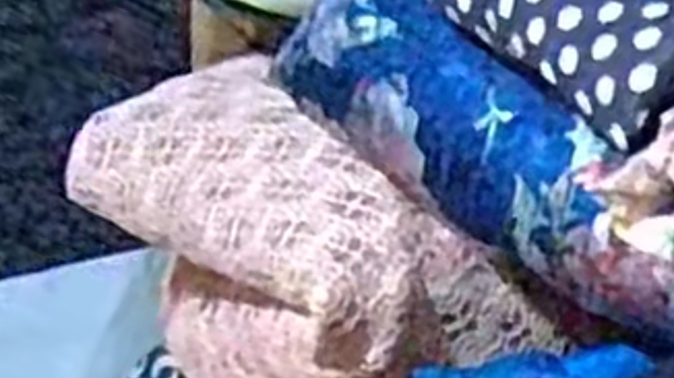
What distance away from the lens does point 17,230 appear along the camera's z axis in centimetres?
107.4

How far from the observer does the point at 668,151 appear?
16.84 inches

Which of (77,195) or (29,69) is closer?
(77,195)

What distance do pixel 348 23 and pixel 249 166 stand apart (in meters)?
0.09

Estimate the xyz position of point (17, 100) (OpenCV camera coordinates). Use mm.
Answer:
(-232, -65, 1015)

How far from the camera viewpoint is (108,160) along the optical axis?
757 millimetres

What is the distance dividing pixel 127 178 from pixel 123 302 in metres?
0.41

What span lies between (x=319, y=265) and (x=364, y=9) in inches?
4.99

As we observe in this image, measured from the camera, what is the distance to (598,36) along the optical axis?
0.49 meters

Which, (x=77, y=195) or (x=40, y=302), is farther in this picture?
(x=40, y=302)

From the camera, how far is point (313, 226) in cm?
64.3

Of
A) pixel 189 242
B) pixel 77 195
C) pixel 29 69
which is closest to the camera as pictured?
pixel 189 242

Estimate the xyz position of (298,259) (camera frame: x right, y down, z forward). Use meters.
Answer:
(-0.018, 0.033, 0.634)

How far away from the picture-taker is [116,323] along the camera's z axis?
1139 mm

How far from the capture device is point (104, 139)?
0.76 meters

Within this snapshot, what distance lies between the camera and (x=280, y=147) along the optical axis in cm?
69.8

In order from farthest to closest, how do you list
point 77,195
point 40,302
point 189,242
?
point 40,302
point 77,195
point 189,242

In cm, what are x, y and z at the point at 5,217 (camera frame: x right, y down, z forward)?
(-25.2, 2.2, 106.1)

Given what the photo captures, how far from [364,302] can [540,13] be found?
0.17m

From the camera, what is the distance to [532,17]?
524 millimetres

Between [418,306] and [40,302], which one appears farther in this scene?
[40,302]

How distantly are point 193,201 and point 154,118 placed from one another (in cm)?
7.2

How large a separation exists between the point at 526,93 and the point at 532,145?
2.7cm
